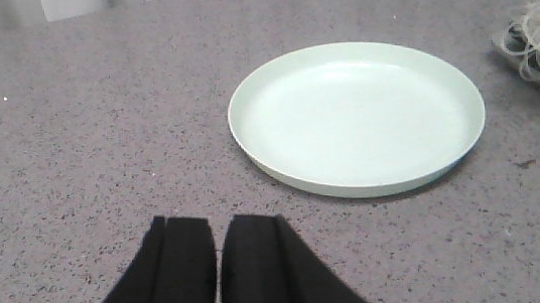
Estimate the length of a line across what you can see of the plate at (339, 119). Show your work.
Real size ≈ 17.7 cm
Edge pixels: (228, 119), (484, 119)
Apparent size = 484 - 228 = 256 px
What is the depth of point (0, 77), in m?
0.540
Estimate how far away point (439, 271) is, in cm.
27.2
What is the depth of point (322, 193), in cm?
32.0
